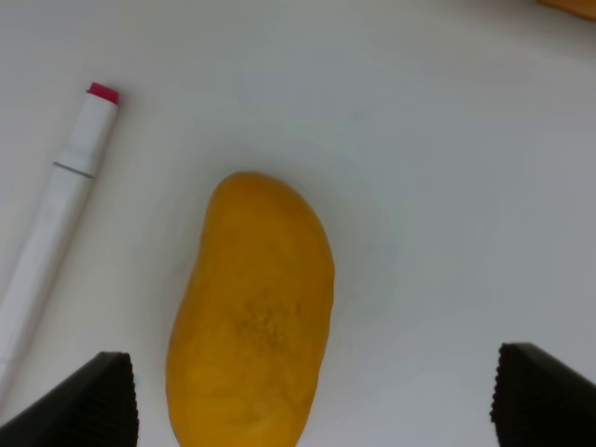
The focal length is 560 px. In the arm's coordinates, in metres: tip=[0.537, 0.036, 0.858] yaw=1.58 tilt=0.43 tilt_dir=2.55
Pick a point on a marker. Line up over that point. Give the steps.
Marker: pixel (75, 167)
Going straight down, the gripper lands at: (254, 299)
Gap right in the image: about -0.064 m
Gap up in the image: about 0.049 m
Image right, in the arm's axes = (cos(yaw), sin(yaw)) = (cos(1.58), sin(1.58)) = (-0.009, 1.000)
Image up, in the arm's axes = (-sin(yaw), cos(yaw)) = (-1.000, -0.009)
Move = gap right * image right + gap up * image up = -0.064 * (-0.009, 1.000) + 0.049 * (-1.000, -0.009) = (-0.048, -0.064) m
Target = tip + move = (0.537, 0.036) + (-0.048, -0.064) = (0.489, -0.028) m
Distance to move = sqrt((-0.048)^2 + (-0.064)^2) = 0.080 m
Lined up already (within 0.02 m)? 0.080 >= 0.02, so no
